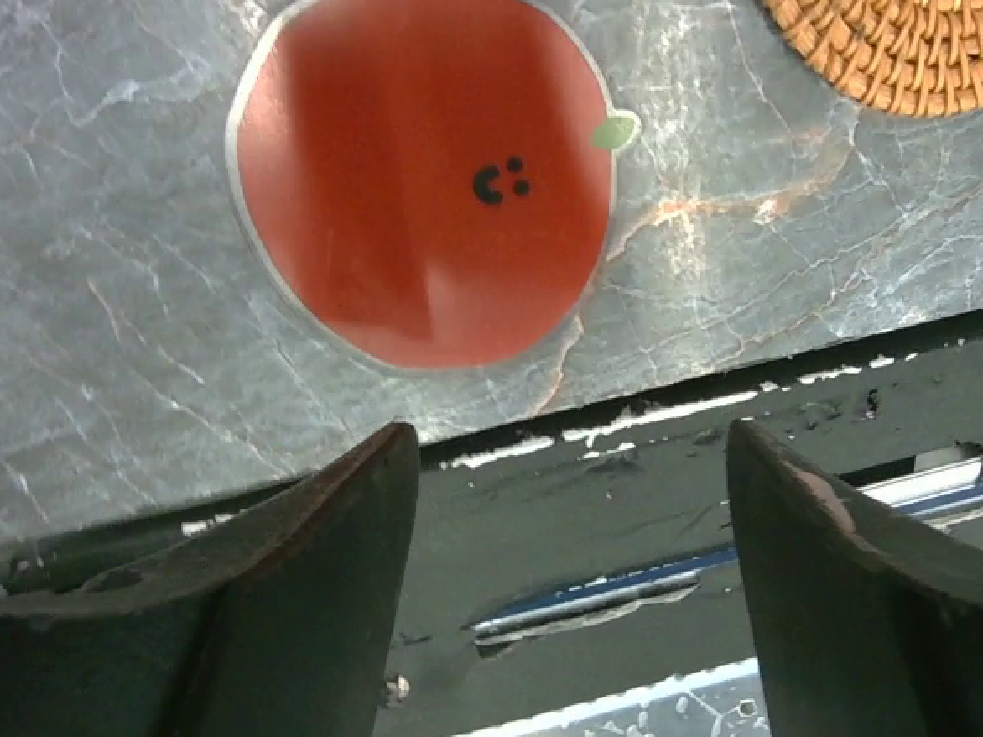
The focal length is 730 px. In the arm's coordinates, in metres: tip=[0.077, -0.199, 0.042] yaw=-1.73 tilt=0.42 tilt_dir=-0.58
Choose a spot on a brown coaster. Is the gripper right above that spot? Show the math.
Brown coaster: pixel (935, 27)
Spot straight below the gripper: (543, 355)
Offset right in the picture ≈ 0.081 m
Offset up in the picture ≈ 0.075 m
Picture right, in the arm's axes = (cos(yaw), sin(yaw)) = (cos(-1.73), sin(-1.73)) = (-0.159, -0.987)
Picture up, in the arm's axes = (-sin(yaw), cos(yaw)) = (0.987, -0.159)
Move = offset right · picture right + offset up · picture up = 0.081 · (-0.159, -0.987) + 0.075 · (0.987, -0.159) = (0.061, -0.092) m
Target = tip + move = (0.077, -0.199) + (0.061, -0.092) = (0.138, -0.291) m
Length of the move = √(0.061² + (-0.092)²) = 0.110 m
Lined up (within 0.02 m)? 0.110 ≥ 0.02, so no
